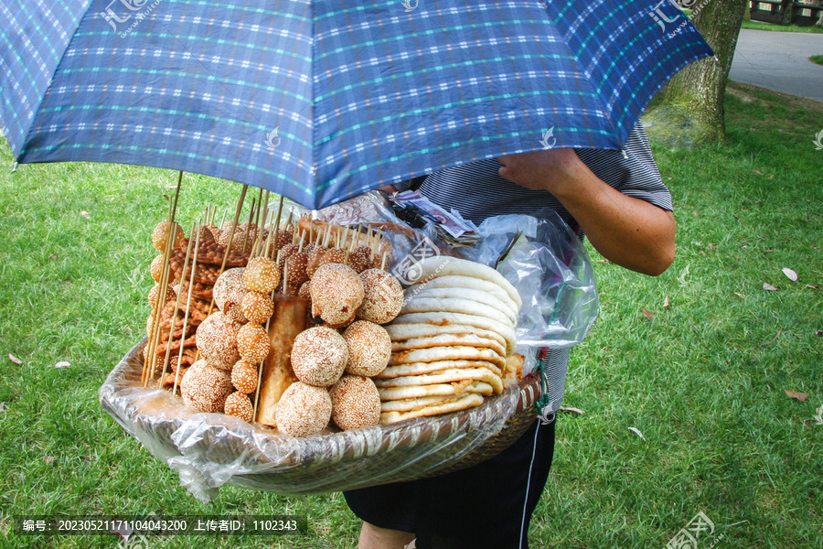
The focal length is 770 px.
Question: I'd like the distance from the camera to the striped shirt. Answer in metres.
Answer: 1.317 meters

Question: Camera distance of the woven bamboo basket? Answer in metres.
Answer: 0.947 meters

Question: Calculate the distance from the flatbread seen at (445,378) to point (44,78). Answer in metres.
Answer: 0.619 meters

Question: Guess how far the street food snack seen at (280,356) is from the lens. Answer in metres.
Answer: 1.062 meters

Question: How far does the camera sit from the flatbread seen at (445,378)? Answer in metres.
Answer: 1.034 meters

